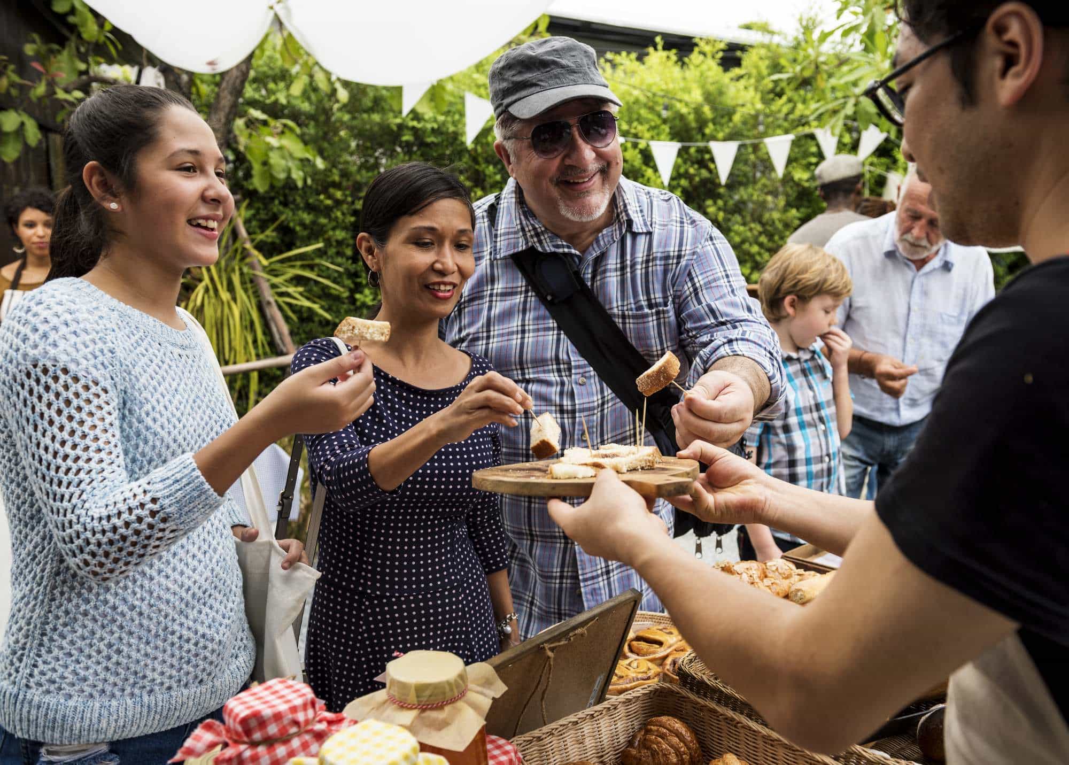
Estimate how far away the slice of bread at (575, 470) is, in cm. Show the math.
Edges: (547, 470), (597, 470)
True size ≈ 10.1 cm
Size in the image = 597 − 547 = 50 px
Focal length ≈ 840 px
Distance = focal length × true size / size in the image = 840 × 10.1 / 50 = 169.7 cm
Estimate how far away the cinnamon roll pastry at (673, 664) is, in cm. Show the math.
Edges: (682, 640), (666, 682)
True size ≈ 13.1 cm
Size in the image = √((682 − 666)² + (682 − 640)²) = 45 px
Distance = focal length × true size / size in the image = 840 × 13.1 / 45 = 244.5 cm
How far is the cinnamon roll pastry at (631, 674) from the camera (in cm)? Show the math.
Edges: (608, 688), (661, 670)
True size ≈ 16.9 cm
Size in the image = √((661 − 608)² + (688 − 670)²) = 56 px
Distance = focal length × true size / size in the image = 840 × 16.9 / 56 = 253.5 cm
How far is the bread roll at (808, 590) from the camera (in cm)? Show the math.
Edges: (790, 601), (833, 571)
True size ≈ 16.7 cm
Size in the image = √((833 − 790)² + (601 − 571)²) = 52 px
Distance = focal length × true size / size in the image = 840 × 16.7 / 52 = 269.8 cm
